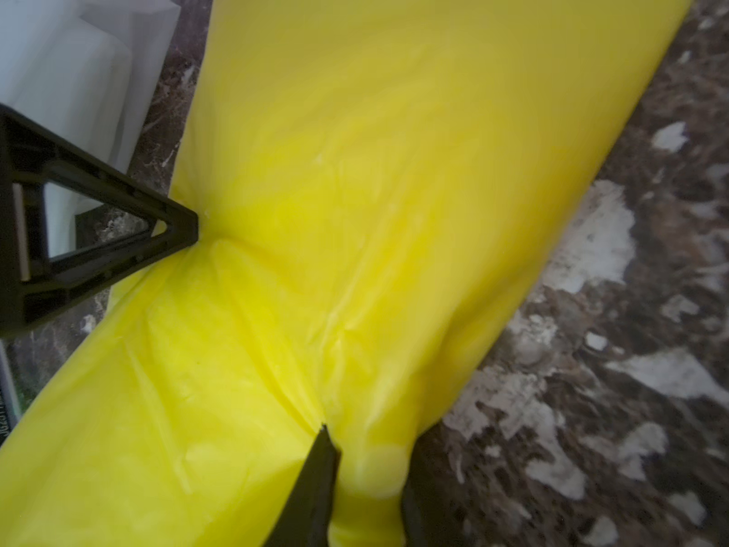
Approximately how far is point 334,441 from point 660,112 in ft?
0.47

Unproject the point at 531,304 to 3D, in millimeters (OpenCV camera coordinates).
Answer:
(57, 10, 105)

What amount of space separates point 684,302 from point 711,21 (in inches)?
3.45

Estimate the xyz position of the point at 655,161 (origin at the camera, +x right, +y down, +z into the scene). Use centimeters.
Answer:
(9.4, -3.4, 10.1)

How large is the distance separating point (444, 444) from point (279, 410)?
0.201 feet

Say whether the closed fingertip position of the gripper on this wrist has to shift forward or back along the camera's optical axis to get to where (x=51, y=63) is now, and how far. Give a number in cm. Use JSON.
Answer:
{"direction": "forward", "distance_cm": 5.2}

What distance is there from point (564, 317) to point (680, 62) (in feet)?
0.29

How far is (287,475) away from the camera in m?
0.11

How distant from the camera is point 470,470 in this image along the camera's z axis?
0.10 m

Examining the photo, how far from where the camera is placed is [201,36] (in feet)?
0.68

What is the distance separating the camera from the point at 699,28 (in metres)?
0.10

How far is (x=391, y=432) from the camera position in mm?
85

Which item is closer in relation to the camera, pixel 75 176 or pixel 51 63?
pixel 75 176

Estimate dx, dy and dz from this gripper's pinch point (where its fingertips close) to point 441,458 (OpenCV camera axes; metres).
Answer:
(0.028, 0.009, 0.011)

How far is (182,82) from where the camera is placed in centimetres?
20.6

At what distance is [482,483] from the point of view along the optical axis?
10.0 cm

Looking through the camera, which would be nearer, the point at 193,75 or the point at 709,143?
the point at 709,143

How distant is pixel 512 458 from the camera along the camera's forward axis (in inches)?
3.89

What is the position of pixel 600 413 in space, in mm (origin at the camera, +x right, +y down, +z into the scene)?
(71, 39, 93)

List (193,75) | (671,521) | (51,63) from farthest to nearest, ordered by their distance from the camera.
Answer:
1. (193,75)
2. (51,63)
3. (671,521)

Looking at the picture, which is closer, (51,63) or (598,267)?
(598,267)

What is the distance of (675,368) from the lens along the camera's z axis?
3.53 inches

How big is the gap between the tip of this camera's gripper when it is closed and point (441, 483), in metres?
0.03

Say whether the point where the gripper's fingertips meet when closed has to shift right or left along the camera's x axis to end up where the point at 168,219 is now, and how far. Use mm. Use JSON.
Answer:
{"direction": "left", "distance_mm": 80}

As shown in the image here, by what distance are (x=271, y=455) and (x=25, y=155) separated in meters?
0.12

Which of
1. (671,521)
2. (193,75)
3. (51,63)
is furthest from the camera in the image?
(193,75)
